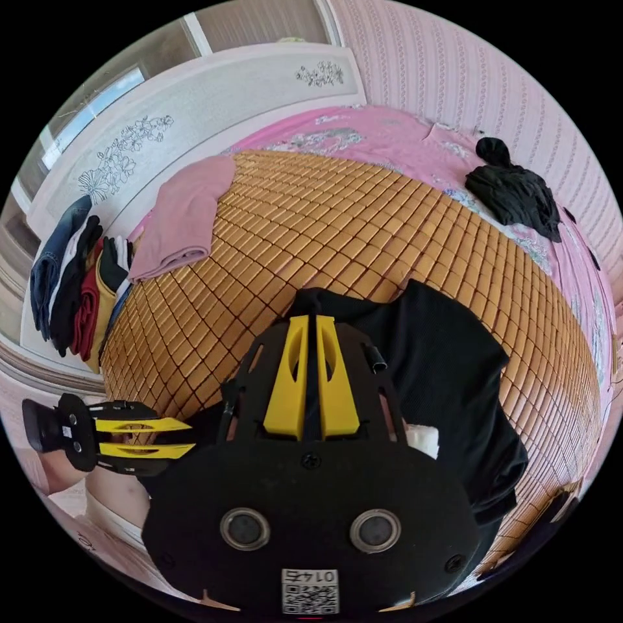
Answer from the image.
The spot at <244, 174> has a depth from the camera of 15.0 in.
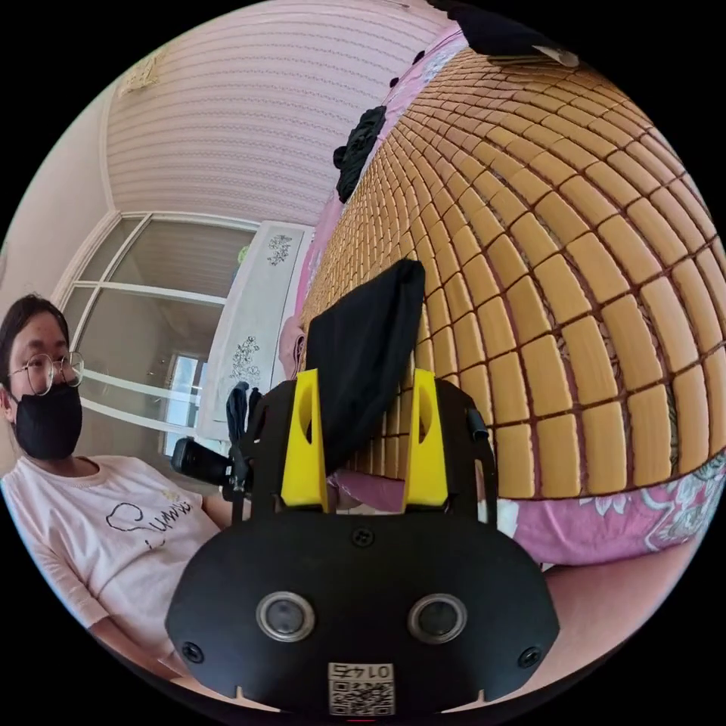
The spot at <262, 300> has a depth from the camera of 53.7 in.
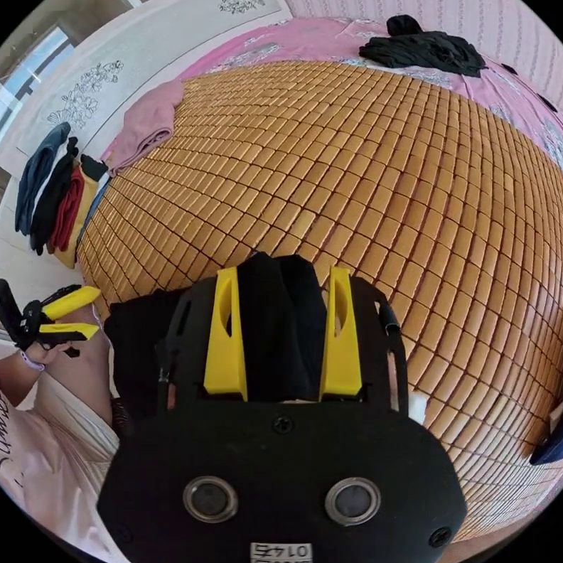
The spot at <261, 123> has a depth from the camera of 11.8 in.
